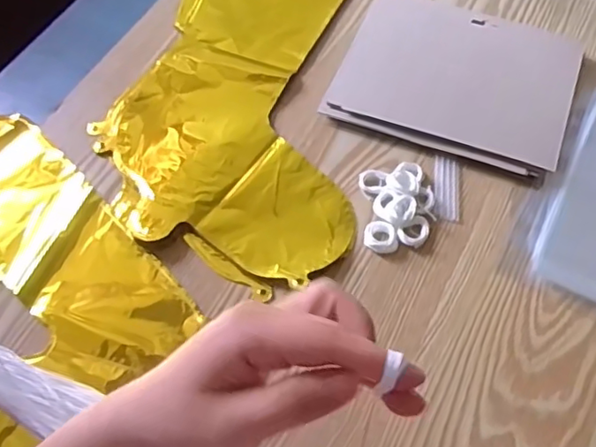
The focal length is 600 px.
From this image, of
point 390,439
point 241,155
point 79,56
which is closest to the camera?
point 390,439

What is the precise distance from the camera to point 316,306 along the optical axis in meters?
0.271

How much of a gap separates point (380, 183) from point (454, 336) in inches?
5.75

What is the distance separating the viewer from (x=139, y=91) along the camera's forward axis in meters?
0.588

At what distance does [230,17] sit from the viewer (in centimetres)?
65.3

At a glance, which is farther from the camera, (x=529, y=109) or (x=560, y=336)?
(x=529, y=109)

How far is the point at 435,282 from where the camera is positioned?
1.602 ft

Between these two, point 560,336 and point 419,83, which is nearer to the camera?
point 560,336

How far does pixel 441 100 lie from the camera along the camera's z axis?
1.895 feet

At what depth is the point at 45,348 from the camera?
0.467 metres

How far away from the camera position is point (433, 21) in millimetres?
617

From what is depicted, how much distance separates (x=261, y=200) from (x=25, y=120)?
265 millimetres

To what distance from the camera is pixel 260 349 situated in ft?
0.771

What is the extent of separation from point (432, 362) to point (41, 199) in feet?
1.185

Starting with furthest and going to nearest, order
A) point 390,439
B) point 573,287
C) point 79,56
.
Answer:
point 79,56 > point 573,287 > point 390,439

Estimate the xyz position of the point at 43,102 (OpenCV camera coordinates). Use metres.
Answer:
(-0.279, -0.133, 0.661)

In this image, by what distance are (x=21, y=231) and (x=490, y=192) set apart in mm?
410

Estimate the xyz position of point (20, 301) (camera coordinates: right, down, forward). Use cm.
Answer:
(-22.5, 6.3, 48.6)

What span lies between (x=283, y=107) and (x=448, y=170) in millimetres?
167

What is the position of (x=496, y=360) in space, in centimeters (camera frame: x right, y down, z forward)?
(14.9, 10.3, 45.2)

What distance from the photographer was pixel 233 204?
52.7 centimetres

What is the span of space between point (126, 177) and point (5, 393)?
20.9 centimetres

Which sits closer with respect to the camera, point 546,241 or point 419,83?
point 546,241
